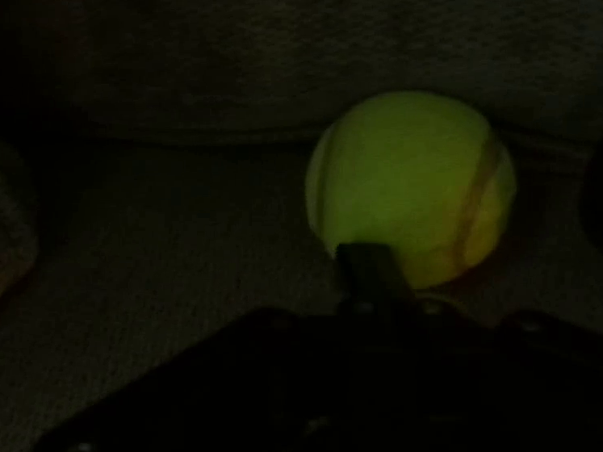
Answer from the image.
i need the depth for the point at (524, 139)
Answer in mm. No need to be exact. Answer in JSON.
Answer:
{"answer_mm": 180}
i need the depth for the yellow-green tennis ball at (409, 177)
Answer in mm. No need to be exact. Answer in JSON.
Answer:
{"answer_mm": 162}
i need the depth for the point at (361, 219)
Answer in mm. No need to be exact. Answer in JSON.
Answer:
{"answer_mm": 165}
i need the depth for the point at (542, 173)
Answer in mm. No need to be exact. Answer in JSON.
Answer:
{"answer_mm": 190}
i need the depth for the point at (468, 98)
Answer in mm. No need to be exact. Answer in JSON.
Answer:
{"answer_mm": 171}
